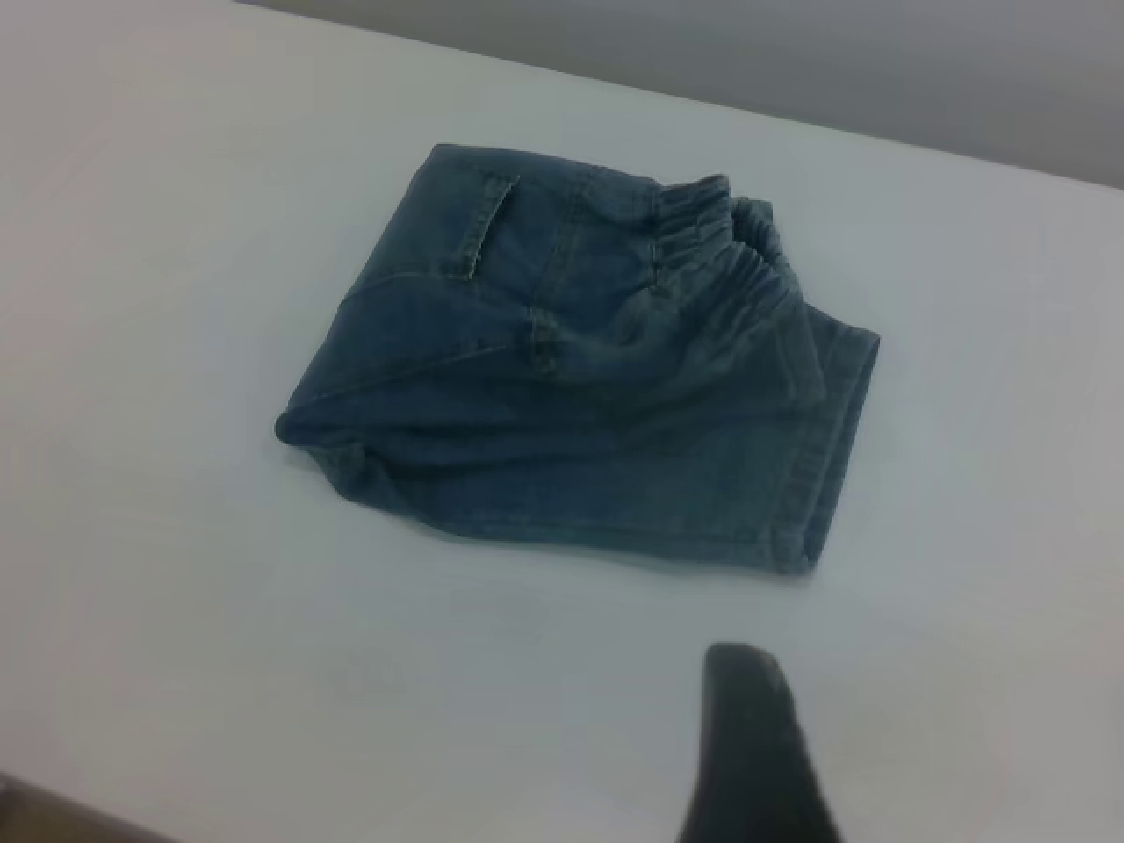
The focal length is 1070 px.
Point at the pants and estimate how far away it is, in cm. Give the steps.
Pixel: (580, 404)
Edge pixels: (332, 324), (866, 390)
Size in the image = √((866 - 332)² + (390 - 324)²) = 538 px
Physical size ≈ 28.7 cm
Distance = focal length × physical size / size in the image = 1070 × 28.7 / 538 = 57.1 cm
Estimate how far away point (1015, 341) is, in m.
0.62
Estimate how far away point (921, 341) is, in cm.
61.9
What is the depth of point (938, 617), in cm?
50.3
